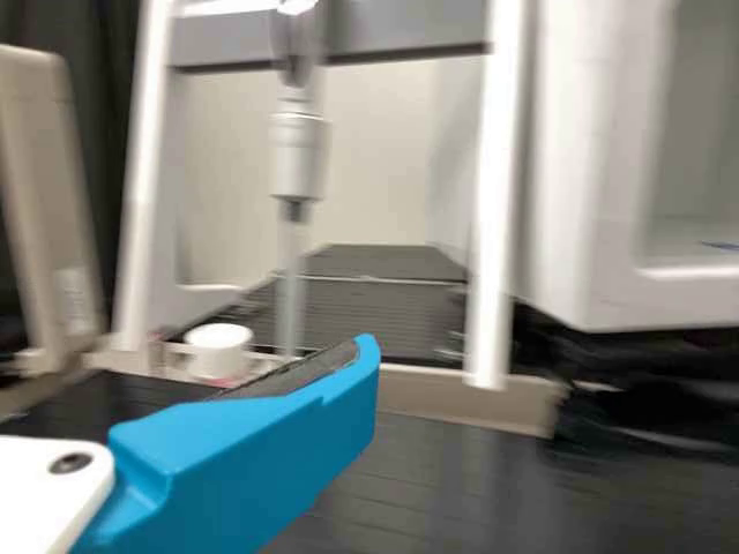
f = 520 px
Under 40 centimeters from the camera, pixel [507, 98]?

Yep

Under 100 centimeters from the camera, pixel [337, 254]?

Yep

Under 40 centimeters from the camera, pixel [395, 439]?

Yep

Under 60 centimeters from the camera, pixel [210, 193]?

Nope

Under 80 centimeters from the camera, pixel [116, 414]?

Yep

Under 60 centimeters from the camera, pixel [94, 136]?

Nope

